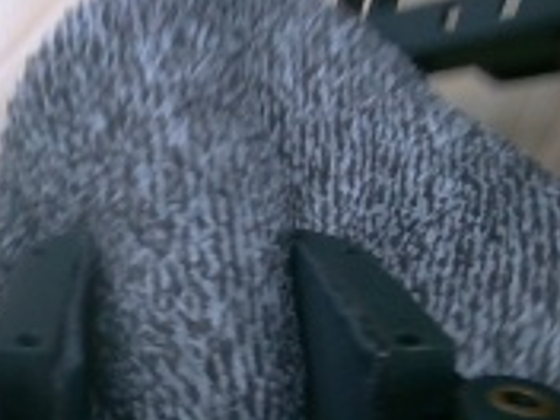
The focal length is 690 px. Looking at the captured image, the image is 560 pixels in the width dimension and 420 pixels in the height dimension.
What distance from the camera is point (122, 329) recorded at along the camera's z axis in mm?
86

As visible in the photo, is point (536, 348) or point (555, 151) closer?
point (536, 348)

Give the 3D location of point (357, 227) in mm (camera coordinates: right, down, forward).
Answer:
(10, 3, 102)

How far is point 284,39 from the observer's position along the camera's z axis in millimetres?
118

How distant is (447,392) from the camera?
0.243 ft

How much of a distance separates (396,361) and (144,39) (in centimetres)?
6.5

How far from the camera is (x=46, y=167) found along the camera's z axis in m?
0.10

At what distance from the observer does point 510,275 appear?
0.329 feet

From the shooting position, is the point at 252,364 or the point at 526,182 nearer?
the point at 252,364

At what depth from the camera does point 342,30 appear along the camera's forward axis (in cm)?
12.2

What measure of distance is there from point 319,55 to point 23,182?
5.2cm

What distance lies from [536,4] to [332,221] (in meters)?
0.06

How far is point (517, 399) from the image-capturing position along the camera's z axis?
7.3 cm

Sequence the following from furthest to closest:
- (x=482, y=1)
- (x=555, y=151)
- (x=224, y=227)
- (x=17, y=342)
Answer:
(x=555, y=151) → (x=482, y=1) → (x=224, y=227) → (x=17, y=342)

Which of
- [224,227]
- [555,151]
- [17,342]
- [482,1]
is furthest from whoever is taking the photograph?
[555,151]

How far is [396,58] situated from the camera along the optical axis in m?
0.12

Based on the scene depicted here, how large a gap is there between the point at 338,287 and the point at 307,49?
4.8 centimetres

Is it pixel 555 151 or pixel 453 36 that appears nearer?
pixel 453 36

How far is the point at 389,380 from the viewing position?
0.07m

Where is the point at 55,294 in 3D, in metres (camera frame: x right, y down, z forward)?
(-0.027, 0.010, 0.079)

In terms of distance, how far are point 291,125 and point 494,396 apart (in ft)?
0.17

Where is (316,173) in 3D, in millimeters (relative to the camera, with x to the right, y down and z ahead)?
(5, -5, 104)

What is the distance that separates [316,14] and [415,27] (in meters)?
0.03
